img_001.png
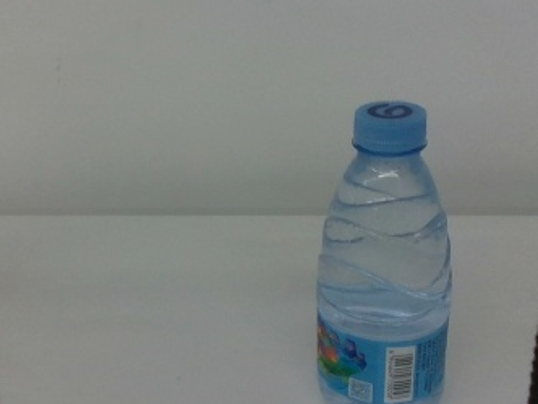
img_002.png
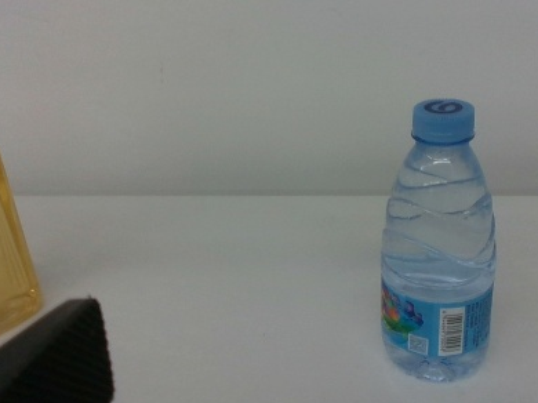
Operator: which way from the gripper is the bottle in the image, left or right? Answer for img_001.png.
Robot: Right.
